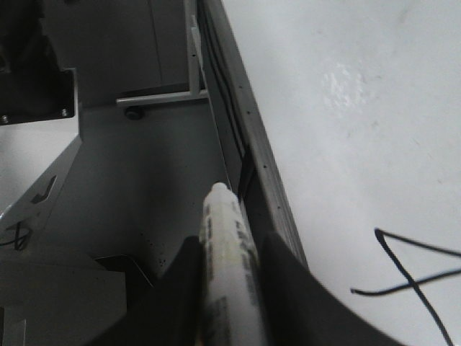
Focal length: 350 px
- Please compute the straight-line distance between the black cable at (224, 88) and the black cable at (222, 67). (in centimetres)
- 2.5 centimeters
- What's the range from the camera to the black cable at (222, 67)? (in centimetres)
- 39.1 centimeters
